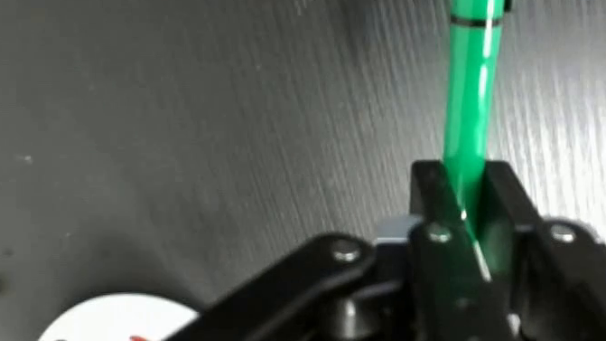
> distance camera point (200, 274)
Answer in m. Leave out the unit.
0.289
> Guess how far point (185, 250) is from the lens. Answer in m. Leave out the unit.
0.283
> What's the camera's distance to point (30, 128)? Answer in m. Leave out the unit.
0.263
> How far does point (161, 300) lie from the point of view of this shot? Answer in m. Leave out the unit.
0.292
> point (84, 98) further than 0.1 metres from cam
Yes
